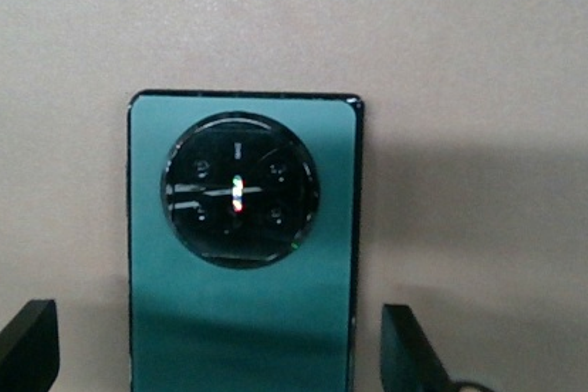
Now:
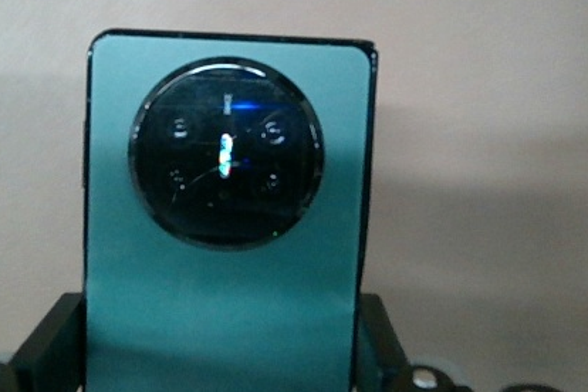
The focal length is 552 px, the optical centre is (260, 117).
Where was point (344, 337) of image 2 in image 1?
moved
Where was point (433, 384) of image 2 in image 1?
on the gripper
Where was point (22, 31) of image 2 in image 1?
out of view
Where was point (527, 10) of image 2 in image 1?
out of view
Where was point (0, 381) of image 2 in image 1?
on the gripper
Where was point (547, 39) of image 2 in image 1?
out of view
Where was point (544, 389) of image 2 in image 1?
on the gripper
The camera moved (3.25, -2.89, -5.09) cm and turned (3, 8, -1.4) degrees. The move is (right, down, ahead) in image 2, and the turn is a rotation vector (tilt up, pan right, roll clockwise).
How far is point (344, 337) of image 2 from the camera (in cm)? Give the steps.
Same point in image 1: it moved, so can't triangulate
Estimated depth ≈ 13.9 cm
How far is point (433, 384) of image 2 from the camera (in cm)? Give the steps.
Same point in image 1: it moves with the camera, so can't triangulate
Estimated depth ≈ 10.8 cm
